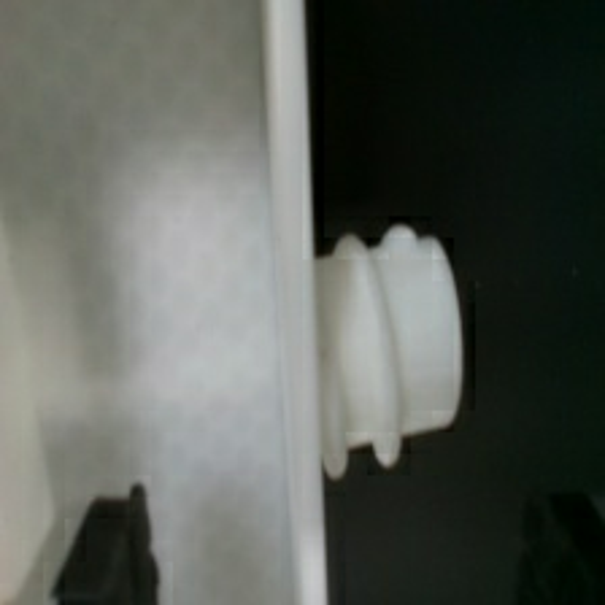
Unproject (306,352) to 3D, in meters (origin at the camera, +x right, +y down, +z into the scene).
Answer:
(0.000, 0.005, 0.066)

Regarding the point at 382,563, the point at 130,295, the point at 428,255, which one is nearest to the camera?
the point at 428,255

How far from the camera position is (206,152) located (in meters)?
0.097

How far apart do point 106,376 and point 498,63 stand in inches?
4.07

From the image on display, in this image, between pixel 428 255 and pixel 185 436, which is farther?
pixel 185 436

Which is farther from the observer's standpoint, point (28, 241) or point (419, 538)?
point (419, 538)

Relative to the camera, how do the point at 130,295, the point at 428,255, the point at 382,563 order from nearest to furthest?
the point at 428,255 < the point at 130,295 < the point at 382,563

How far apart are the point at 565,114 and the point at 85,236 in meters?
0.117

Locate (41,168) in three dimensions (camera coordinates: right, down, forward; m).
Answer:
(-0.057, -0.016, 0.093)

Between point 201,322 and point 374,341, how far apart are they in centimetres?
4.8

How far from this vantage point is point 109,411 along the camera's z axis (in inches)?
4.12

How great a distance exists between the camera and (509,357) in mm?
118

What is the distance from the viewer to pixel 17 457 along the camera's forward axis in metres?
0.103

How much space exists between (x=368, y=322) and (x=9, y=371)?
0.277 feet

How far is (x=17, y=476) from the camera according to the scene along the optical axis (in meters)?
0.104

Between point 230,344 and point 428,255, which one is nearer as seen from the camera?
point 428,255

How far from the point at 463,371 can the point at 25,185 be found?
110 millimetres

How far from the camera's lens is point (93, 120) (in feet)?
0.302

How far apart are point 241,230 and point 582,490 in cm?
11.2

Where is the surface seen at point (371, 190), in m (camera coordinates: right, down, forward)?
(0.016, -0.015, 0.104)

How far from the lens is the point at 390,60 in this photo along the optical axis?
100 mm

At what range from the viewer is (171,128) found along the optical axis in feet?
0.311

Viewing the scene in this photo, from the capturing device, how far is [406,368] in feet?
0.247
